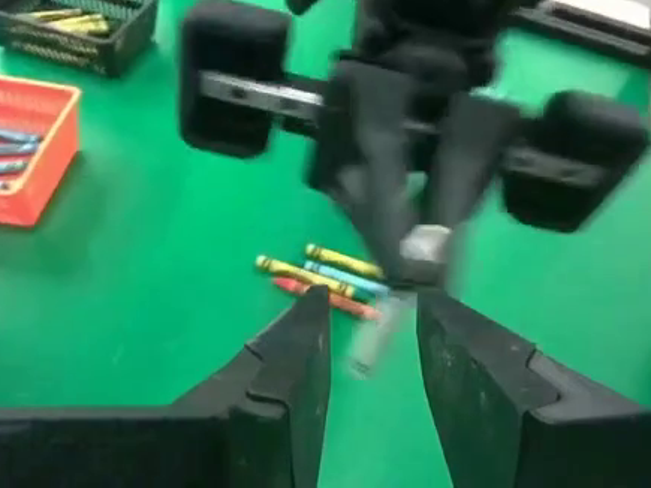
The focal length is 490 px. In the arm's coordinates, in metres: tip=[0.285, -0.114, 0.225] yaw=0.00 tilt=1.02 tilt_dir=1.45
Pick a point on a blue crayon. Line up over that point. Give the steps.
Blue crayon: at (365, 285)
Spot straight below the gripper: (277, 485)
Offset right in the picture ≈ 0.058 m
Offset up in the picture ≈ 0.138 m
Picture right, in the arm's axes = (cos(yaw), sin(yaw)) = (cos(0.00), sin(0.00)) = (1.000, 0.000)
Picture up, in the arm's axes = (-sin(yaw), cos(yaw)) = (0.000, 1.000)
Move = offset right · picture right + offset up · picture up = 0.058 · (1.000, 0.000) + 0.138 · (0.000, 1.000) = (0.058, 0.138) m
New position = tip + move = (0.285, -0.114) + (0.058, 0.138) = (0.343, 0.024) m
Length of the move = √(0.058² + 0.138²) = 0.150 m
Lined up to begin with (within 0.02 m)? 0.150 ≥ 0.02, so no
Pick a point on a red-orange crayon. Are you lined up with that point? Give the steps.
Red-orange crayon: at (289, 285)
Spot straight below the gripper: (277, 485)
Offset right in the picture ≈ -0.001 m
Offset up in the picture ≈ 0.134 m
Picture right, in the arm's axes = (cos(yaw), sin(yaw)) = (cos(0.00), sin(0.00)) = (1.000, 0.000)
Picture up, in the arm's axes = (-sin(yaw), cos(yaw)) = (0.000, 1.000)
Move = offset right · picture right + offset up · picture up = -0.001 · (1.000, 0.000) + 0.134 · (0.000, 1.000) = (-0.001, 0.134) m
New position = tip + move = (0.285, -0.114) + (-0.001, 0.134) = (0.284, 0.020) m
Length of the move = √((-0.001)² + 0.134²) = 0.134 m
Lined up (within 0.02 m)? 0.134 ≥ 0.02, so no
